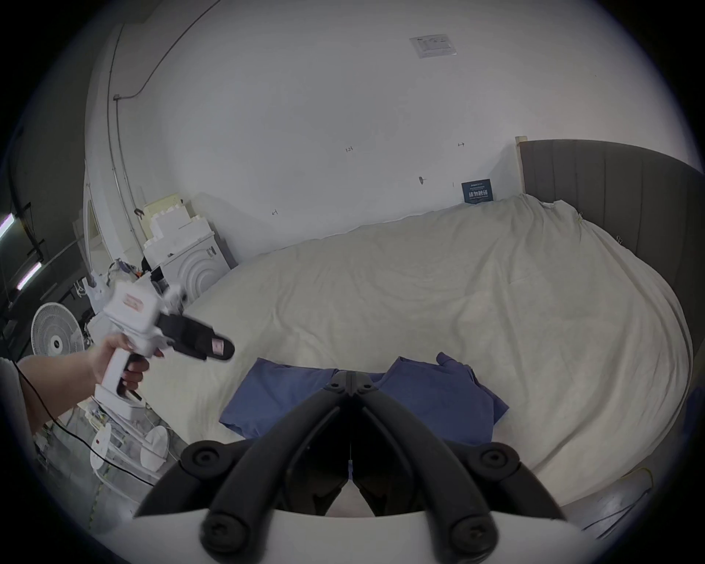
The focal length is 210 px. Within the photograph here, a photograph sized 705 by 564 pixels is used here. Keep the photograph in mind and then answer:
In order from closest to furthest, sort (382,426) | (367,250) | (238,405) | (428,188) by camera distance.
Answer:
(382,426), (238,405), (367,250), (428,188)

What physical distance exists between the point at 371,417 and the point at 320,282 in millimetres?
620

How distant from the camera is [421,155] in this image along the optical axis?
0.95 metres

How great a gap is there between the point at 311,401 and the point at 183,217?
70.34 inches

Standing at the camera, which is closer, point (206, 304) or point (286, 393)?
point (286, 393)

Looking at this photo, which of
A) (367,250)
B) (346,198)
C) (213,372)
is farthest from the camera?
(346,198)

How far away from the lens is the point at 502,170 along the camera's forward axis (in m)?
0.85

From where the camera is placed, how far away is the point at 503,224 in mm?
581

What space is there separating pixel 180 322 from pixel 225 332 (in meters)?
0.43

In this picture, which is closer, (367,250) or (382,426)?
(382,426)

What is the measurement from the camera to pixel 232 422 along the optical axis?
276 millimetres

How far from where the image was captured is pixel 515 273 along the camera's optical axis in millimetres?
377

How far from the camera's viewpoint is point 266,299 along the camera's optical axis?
0.71 metres

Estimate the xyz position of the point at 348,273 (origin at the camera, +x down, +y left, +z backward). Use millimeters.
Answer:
(-28, 14, -665)

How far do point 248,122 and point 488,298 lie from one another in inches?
63.58

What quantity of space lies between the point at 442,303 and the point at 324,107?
1.21 m

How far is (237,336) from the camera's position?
55.8 centimetres

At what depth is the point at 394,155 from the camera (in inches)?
38.90

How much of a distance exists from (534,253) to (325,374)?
56.1cm

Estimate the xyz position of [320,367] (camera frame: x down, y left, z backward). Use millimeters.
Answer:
(161, 61, -369)

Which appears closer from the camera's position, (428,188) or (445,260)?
(445,260)

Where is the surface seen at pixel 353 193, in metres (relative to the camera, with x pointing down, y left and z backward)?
(-0.521, -0.006, -1.155)

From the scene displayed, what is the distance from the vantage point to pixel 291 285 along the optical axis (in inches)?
29.12
